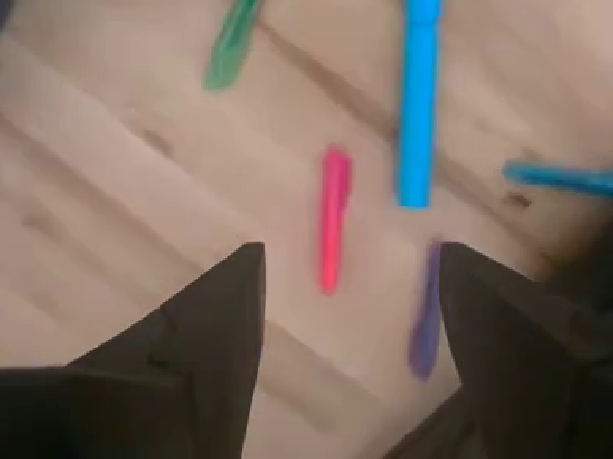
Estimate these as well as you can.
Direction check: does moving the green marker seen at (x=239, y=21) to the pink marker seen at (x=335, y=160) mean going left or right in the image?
right
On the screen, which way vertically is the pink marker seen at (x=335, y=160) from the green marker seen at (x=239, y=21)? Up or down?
down
